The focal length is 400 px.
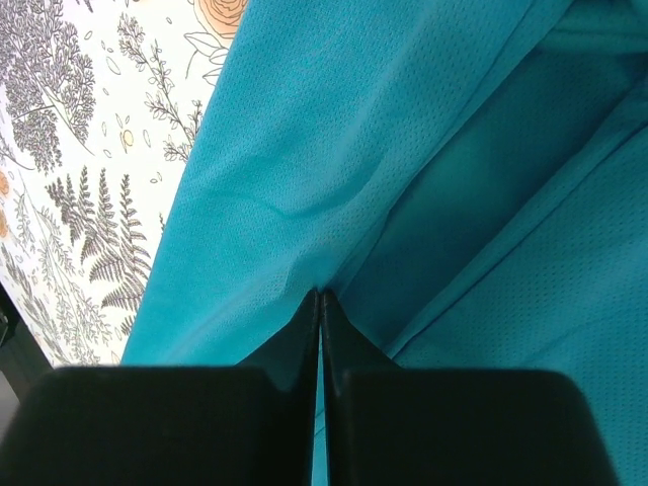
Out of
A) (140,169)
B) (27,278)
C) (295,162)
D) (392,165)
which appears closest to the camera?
(392,165)

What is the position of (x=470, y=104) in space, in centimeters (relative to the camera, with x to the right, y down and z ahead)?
(3.6, -3.6, 9.9)

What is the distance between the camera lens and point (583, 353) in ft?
0.341

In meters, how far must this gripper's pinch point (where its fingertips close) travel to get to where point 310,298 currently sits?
0.017

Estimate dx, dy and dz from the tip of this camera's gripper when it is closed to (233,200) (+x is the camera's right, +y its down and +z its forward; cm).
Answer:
(-3.4, -3.7, 0.5)

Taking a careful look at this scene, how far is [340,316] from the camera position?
4.52 inches

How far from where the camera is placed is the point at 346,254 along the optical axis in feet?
0.426

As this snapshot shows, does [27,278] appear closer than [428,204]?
No

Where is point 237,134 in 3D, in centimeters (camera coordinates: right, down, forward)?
(-3.1, -4.1, 14.2)

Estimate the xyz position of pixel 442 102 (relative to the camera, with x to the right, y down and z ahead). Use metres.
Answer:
(0.030, -0.036, 0.100)

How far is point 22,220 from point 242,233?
21.7cm

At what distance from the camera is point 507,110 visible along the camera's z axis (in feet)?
0.326

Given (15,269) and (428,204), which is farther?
(15,269)

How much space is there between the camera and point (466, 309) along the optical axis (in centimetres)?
11.5

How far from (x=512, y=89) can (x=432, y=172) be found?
2.8cm

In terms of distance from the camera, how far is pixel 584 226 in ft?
0.308

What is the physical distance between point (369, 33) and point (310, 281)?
80 mm

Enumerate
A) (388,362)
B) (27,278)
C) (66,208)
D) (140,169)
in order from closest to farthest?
(388,362), (140,169), (66,208), (27,278)

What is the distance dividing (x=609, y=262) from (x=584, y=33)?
0.170 ft

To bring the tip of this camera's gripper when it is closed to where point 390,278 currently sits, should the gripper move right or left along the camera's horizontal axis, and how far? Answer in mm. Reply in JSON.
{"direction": "right", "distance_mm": 23}

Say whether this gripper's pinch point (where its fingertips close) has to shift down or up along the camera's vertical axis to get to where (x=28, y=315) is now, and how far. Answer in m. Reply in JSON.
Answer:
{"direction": "down", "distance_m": 0.037}

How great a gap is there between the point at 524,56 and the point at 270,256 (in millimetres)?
103

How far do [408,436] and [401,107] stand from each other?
0.301ft

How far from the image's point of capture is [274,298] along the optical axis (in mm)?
150

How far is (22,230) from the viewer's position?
28.3 centimetres

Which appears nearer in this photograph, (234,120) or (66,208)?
(234,120)

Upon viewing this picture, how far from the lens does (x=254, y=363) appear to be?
3.20 inches
